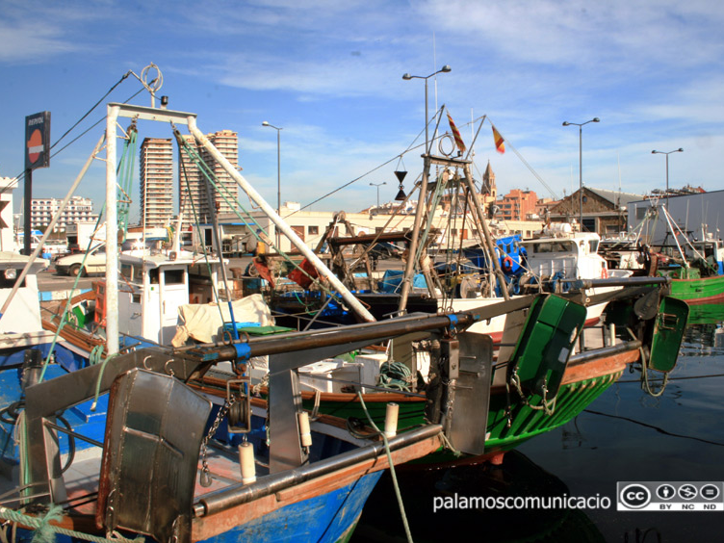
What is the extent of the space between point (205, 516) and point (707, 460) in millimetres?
8609

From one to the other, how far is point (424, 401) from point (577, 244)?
1591 centimetres

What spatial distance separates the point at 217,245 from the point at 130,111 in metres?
1.69

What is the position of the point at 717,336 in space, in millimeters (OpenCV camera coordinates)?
(12912, 2359, 19714)

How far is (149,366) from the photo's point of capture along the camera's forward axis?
11.4 ft

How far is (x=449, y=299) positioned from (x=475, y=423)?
7.90m

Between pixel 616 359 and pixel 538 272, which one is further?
pixel 538 272

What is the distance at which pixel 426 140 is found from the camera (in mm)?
9787

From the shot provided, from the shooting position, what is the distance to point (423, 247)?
33.2 feet

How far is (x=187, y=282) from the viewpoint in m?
9.85

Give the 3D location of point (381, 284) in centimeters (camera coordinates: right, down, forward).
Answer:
(67, 44, 1840)

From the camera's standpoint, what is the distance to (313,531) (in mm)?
4457

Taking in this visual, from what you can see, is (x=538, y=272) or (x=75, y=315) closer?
(x=75, y=315)

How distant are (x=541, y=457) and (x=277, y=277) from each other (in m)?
9.09

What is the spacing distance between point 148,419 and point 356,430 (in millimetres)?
2278

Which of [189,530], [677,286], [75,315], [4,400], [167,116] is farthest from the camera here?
[677,286]

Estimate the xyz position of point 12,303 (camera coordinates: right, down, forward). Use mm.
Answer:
(-5950, 548, 9342)

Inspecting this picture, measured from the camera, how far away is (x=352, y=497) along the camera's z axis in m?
4.75

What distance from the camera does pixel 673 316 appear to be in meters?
8.09

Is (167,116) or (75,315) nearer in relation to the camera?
(167,116)

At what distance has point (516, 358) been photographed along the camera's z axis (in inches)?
252

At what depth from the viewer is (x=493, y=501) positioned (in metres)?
7.56

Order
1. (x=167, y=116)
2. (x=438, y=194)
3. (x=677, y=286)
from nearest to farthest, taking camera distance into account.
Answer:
(x=167, y=116), (x=438, y=194), (x=677, y=286)
